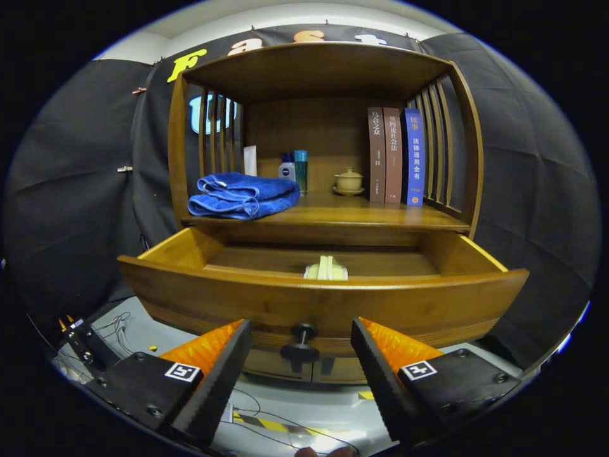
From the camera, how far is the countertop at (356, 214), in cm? around 35.0 centimeters
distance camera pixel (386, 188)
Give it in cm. around 45.4 centimeters
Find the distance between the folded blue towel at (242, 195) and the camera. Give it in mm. around 357 millimeters
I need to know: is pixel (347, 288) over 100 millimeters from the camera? yes
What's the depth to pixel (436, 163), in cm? around 38.9 centimeters
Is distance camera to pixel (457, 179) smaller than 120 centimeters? yes
